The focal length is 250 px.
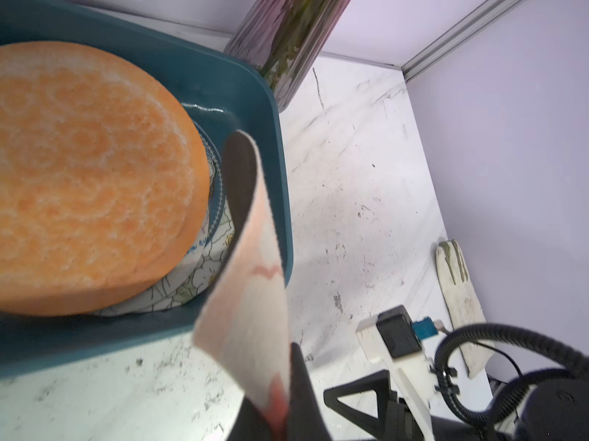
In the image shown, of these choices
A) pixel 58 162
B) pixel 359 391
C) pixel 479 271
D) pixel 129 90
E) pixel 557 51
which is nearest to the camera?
pixel 58 162

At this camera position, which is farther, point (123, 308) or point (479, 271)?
point (479, 271)

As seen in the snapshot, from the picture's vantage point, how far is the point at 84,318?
0.204 metres

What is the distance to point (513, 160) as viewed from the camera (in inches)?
19.78

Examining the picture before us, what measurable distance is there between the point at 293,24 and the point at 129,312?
0.994ft

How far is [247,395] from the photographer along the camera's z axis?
66 mm

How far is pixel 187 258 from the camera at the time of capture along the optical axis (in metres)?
0.249

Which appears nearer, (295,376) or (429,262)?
(295,376)

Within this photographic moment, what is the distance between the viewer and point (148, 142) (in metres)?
0.230

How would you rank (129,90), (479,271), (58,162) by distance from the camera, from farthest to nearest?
(479,271) → (129,90) → (58,162)

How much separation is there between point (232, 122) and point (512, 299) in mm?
657

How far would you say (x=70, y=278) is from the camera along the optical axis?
19.0cm

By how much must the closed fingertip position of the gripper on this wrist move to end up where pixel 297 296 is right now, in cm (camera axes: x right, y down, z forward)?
(0.8, 4.5, 23.9)

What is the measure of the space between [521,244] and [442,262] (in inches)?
6.40

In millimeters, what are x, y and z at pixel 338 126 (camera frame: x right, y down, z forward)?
(74, -153, 430)

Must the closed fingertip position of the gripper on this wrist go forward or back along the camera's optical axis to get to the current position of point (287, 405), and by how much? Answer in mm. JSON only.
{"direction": "back", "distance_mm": 30}

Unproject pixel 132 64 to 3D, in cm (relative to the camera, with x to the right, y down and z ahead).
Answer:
(-15.2, -13.8, 22.4)

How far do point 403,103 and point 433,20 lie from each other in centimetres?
14.0

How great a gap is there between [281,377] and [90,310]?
20.6 centimetres

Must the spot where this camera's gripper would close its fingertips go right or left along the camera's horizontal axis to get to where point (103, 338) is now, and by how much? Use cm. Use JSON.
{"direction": "left", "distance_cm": 13.4}

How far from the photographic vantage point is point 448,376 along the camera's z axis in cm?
21.6

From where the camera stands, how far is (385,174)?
0.480 metres

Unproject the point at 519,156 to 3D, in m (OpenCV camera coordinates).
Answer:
(0.432, -0.117, 0.495)

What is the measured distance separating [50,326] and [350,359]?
34.4 centimetres

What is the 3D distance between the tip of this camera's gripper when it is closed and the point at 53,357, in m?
0.162

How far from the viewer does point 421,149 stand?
0.564 meters

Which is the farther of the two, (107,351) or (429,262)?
(429,262)
